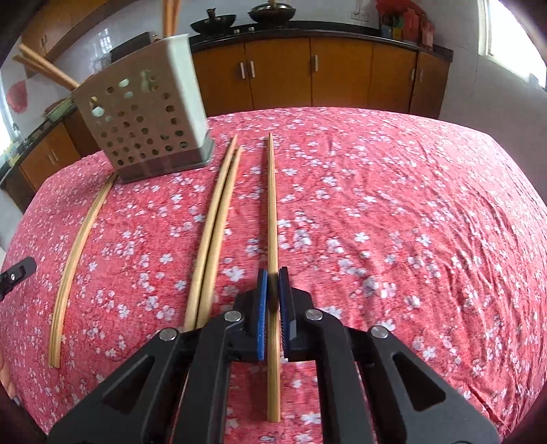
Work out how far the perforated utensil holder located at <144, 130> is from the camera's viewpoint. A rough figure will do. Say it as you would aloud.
seventeen centimetres
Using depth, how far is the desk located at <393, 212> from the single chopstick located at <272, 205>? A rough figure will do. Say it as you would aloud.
ten centimetres
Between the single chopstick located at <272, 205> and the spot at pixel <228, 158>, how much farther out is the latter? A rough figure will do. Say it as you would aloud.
five centimetres
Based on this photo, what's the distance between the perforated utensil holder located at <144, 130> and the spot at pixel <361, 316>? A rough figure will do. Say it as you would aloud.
twenty-four centimetres
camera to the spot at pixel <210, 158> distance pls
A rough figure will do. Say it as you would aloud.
twenty-two centimetres
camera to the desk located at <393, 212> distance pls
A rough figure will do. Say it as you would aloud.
sixteen centimetres
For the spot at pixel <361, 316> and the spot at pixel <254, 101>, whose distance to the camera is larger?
the spot at pixel <254, 101>
